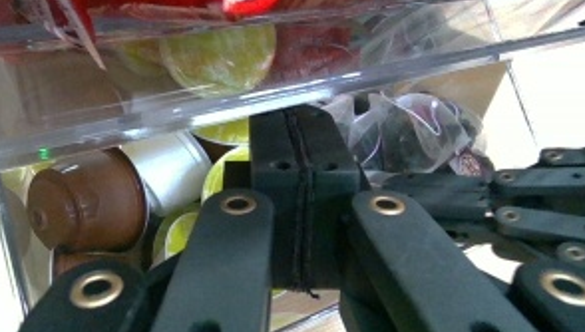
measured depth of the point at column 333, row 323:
256 mm.
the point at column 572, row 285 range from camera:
62 mm.
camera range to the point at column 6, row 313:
214 mm.
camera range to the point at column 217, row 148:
190 mm.
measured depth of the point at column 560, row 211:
178 mm.
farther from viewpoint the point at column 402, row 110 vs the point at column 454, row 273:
The point at column 402, row 110.
